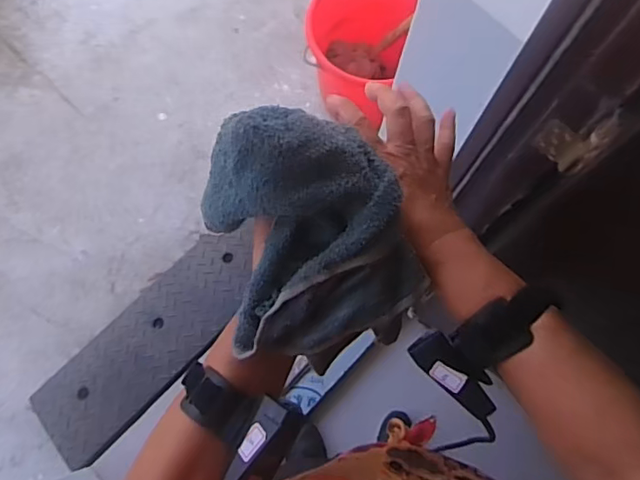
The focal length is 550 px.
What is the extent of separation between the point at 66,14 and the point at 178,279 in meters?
1.10

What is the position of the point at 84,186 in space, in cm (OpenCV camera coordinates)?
(-71.7, -16.3, 164.3)

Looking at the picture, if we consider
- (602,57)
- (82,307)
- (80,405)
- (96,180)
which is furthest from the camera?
(96,180)

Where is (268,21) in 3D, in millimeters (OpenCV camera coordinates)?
(-177, -749, 1861)

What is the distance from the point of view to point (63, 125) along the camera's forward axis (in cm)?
166.2

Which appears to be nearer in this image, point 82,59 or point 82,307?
point 82,307

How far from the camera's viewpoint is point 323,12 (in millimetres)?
1586

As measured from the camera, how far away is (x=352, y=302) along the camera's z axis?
1.250ft

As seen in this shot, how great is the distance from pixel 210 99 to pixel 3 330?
945mm

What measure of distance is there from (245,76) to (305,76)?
0.20m

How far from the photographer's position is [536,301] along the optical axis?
0.38 meters

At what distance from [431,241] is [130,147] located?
1678mm

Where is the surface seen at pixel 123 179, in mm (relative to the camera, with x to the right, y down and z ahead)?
(-658, -203, 1812)

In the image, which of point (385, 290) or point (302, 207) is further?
point (385, 290)

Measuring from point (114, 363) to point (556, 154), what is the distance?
3.901 ft

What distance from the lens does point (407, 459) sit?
0.44 meters

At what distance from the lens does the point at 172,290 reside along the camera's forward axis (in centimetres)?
151.1

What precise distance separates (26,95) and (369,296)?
1767 millimetres

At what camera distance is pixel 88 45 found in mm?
1863

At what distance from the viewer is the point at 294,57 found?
1.84m

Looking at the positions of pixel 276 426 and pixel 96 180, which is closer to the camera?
pixel 276 426

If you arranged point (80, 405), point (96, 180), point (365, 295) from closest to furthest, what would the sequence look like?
point (365, 295)
point (80, 405)
point (96, 180)

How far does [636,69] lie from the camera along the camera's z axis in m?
0.50
